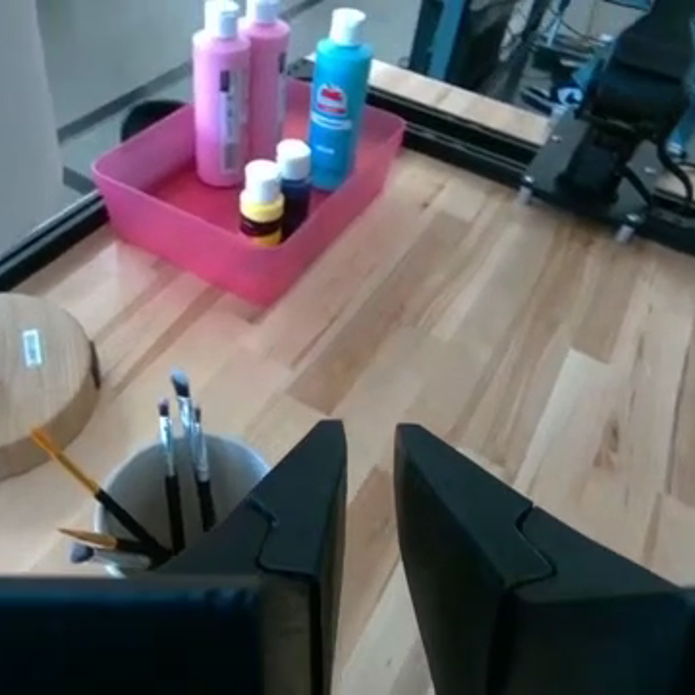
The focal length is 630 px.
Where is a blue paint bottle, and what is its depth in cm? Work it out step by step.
Location: (342, 55)
Endpoints: (311, 96), (363, 102)
Span in pixels = √((363 − 311)² + (102 − 96)²) = 52 px
True span ≈ 4.7 cm
Distance = focal length × true span ÷ span in pixels = 630 × 4.7 ÷ 52 = 56.9 cm
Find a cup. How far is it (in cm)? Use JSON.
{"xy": [236, 462], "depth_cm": 29.8}
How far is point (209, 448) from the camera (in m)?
0.296
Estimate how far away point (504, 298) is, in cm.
55.3
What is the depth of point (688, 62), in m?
0.538
